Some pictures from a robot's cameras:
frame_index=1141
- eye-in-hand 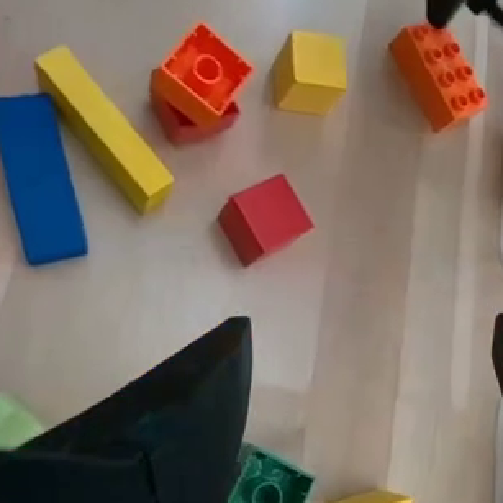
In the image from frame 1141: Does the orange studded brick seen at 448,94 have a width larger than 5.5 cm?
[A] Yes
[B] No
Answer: B
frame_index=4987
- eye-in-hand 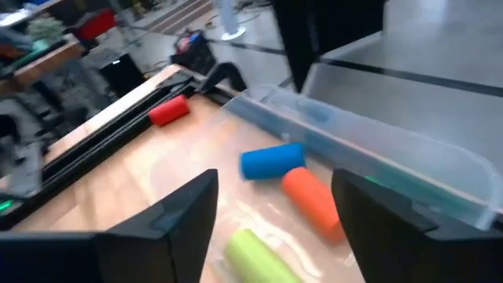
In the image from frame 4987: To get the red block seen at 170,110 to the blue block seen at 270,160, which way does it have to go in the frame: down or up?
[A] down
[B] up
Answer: A
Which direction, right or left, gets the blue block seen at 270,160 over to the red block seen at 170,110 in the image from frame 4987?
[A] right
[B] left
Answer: B
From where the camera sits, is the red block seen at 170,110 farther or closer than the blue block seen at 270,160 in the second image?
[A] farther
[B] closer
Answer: A
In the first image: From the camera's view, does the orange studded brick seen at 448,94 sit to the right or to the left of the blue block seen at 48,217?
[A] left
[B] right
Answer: B
